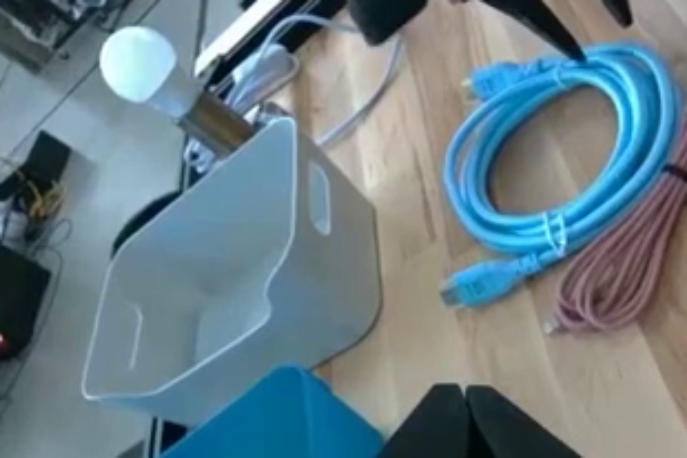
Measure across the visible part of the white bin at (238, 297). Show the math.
Actual size ~ 21.5 cm
Opposite edges: (107, 400), (361, 193)
Apparent size = sqrt((361 - 107)**2 + (400 - 193)**2) = 328 px
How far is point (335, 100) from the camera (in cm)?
60.5
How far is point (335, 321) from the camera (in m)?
0.42
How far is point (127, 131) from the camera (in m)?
3.79
